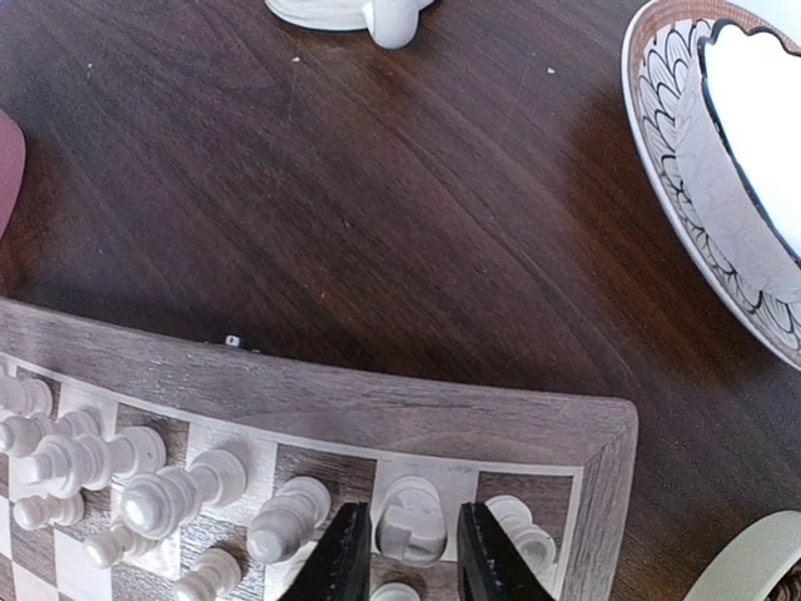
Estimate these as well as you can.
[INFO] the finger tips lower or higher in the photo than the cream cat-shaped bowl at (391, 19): lower
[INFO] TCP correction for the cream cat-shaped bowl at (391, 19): left 0.8 cm and up 12.8 cm
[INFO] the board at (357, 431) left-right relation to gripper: left
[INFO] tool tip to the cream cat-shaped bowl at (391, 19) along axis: 10.6 cm
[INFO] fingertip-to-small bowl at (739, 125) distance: 17.2 cm
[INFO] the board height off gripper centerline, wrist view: up 0.2 cm
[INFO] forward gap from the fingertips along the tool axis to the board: 3.3 cm
